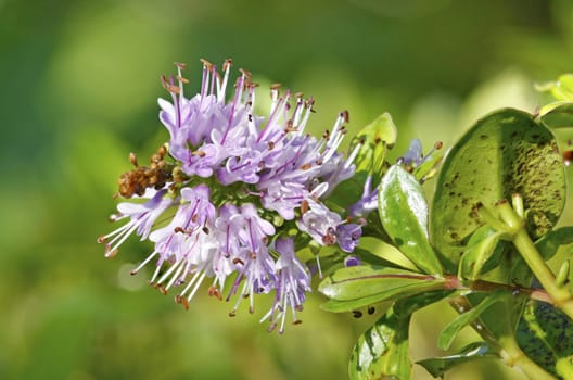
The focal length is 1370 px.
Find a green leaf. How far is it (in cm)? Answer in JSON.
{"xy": [497, 178], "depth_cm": 23.8}
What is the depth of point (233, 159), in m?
0.250
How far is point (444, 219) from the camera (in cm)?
24.1
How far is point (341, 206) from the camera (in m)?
0.258
